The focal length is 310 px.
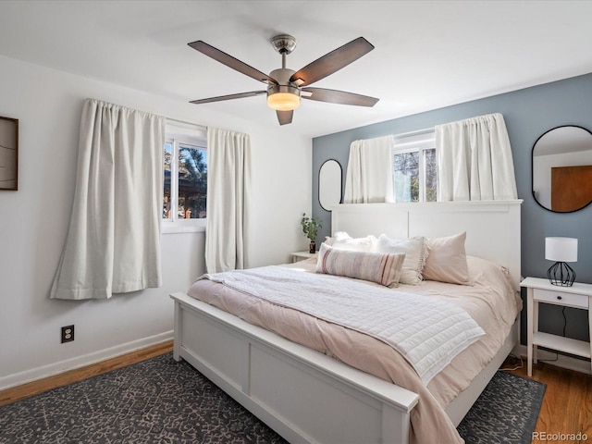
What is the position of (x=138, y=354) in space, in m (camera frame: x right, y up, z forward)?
(-1.46, -1.23, 2.86)

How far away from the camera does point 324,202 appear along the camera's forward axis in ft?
14.8

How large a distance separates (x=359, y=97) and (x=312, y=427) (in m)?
2.05

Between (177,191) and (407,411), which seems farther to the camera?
(177,191)

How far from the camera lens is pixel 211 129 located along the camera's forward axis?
3430 mm

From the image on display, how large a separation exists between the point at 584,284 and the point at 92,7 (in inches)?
156

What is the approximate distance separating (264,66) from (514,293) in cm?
287

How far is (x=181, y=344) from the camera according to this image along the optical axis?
264 cm

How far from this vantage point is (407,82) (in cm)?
274

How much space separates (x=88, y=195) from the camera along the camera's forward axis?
2.61 metres

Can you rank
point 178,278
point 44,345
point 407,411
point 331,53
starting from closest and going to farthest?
point 407,411
point 331,53
point 44,345
point 178,278

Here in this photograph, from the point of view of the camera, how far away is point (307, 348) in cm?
164

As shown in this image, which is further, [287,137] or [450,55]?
[287,137]

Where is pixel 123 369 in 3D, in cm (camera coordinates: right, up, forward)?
(-143, -122, 255)

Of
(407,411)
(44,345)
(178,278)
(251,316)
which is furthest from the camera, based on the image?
(178,278)

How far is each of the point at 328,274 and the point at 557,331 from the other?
2.02 m

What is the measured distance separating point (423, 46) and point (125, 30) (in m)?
1.98

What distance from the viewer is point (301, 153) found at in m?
4.54

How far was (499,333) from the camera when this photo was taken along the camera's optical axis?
210 cm

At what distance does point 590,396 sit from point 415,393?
77.2 inches

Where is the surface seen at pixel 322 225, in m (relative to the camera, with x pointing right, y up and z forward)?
(0.39, -0.05, 4.52)

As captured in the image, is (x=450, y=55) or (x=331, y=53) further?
(x=450, y=55)

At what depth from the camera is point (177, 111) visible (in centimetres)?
322
